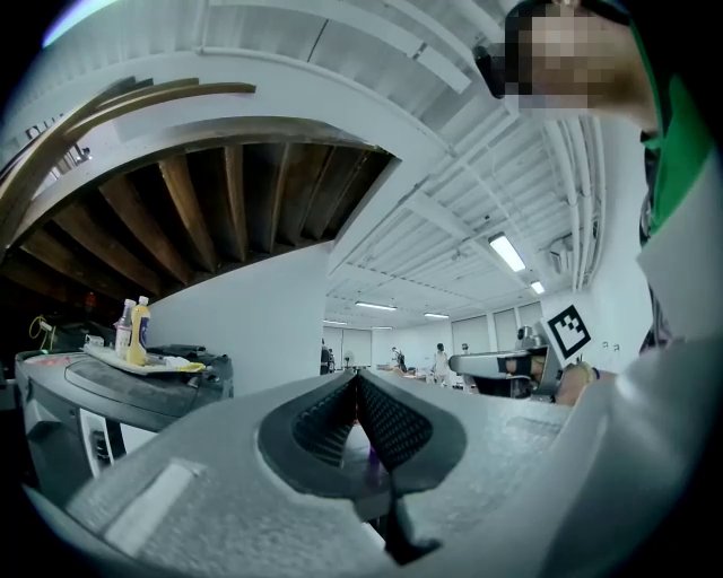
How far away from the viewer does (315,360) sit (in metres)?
1.61

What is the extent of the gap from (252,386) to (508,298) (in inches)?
227.89

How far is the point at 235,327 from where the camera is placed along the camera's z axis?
1.29 m

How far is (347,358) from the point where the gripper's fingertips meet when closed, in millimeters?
5381

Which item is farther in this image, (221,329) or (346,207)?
(346,207)

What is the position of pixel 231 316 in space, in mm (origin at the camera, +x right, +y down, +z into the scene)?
(-1129, 282, 1300)

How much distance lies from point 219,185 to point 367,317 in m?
4.59

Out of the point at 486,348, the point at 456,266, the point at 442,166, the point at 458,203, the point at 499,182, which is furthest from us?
the point at 486,348

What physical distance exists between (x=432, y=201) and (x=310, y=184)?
1169 millimetres

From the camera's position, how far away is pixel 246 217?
1.09 m

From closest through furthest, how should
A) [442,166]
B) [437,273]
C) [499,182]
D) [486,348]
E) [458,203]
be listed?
1. [442,166]
2. [499,182]
3. [458,203]
4. [437,273]
5. [486,348]

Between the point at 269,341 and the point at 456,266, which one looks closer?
the point at 269,341

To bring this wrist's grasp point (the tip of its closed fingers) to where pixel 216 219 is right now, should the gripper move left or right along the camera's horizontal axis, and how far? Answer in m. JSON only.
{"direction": "left", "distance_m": 0.921}

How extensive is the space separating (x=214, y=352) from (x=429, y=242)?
2.73 m

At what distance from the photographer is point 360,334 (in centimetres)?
544.5

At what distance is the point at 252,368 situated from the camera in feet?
4.16

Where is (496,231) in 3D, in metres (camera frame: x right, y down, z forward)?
(1.717, -0.661, 1.734)

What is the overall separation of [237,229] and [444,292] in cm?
408.4

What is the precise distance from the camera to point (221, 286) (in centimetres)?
131.6

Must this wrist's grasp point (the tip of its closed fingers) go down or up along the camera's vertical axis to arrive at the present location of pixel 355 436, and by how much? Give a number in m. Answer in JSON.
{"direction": "down", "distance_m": 0.626}

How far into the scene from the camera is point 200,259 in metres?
1.02

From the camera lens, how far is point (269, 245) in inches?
57.03

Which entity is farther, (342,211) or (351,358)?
(351,358)

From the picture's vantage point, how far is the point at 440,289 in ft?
12.08

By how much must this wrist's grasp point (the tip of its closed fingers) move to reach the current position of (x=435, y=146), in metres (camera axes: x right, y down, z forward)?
(0.477, -0.928, 0.734)

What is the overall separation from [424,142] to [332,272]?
6.888 ft

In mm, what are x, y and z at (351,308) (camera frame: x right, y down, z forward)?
(-169, 623, 4428)
